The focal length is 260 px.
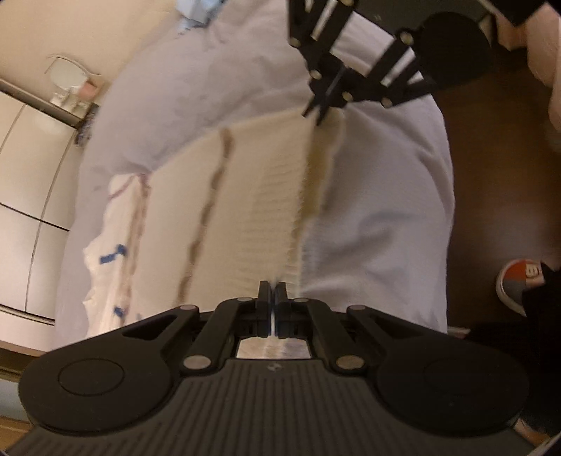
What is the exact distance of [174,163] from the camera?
32.2 centimetres

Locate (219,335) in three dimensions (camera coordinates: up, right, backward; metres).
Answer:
(-0.034, -0.018, -0.075)

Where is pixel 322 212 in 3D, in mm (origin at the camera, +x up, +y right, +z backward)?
(8, 30, -165)

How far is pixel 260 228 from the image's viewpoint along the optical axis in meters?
0.179

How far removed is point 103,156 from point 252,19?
54.2 cm

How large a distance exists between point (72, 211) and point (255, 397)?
7.565 ft

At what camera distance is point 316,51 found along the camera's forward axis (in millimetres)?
133

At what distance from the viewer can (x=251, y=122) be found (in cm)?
23.0

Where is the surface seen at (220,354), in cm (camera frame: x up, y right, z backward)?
(-3.6, -1.5, -6.5)

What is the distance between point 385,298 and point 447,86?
131mm

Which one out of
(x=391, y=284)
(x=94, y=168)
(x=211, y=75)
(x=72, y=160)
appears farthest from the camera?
(x=72, y=160)

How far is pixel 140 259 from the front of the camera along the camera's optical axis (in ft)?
1.080

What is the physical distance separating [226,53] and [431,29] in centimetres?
39.2

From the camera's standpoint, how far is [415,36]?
0.312 ft

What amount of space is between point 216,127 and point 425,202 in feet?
0.856

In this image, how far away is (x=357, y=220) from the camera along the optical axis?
0.520 ft

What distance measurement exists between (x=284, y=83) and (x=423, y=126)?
143 mm

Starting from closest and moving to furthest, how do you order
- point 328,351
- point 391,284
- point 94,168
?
point 328,351, point 391,284, point 94,168

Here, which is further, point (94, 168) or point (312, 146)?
point (94, 168)

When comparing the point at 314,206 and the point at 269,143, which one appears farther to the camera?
the point at 269,143

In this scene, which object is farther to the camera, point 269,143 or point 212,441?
point 269,143

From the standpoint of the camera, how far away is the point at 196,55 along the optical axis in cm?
47.3

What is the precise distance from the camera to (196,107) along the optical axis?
0.390m
